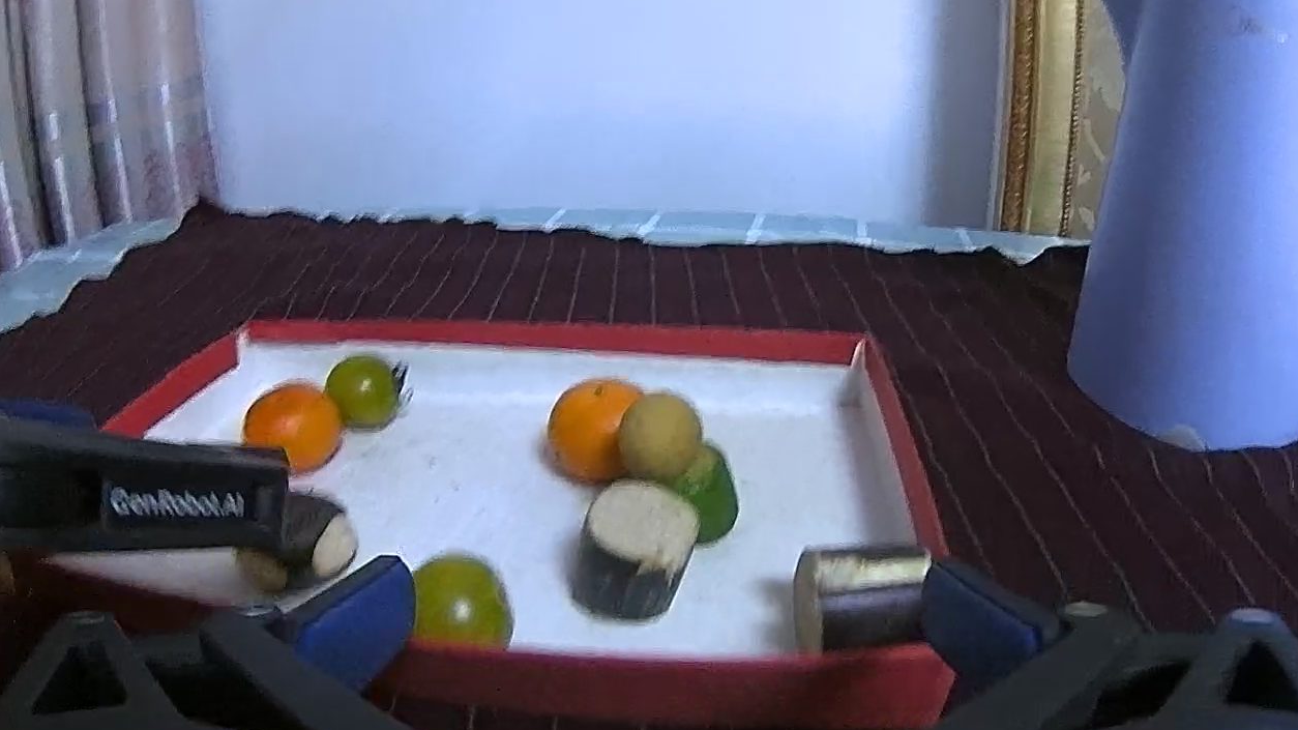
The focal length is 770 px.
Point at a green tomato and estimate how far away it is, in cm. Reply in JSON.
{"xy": [363, 383], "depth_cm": 32.0}
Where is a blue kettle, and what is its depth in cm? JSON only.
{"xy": [1220, 298], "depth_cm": 28.3}
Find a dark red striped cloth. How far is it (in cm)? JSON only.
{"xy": [1054, 495], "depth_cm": 27.6}
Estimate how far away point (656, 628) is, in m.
0.225
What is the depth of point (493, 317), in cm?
45.6
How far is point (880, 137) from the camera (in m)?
0.828
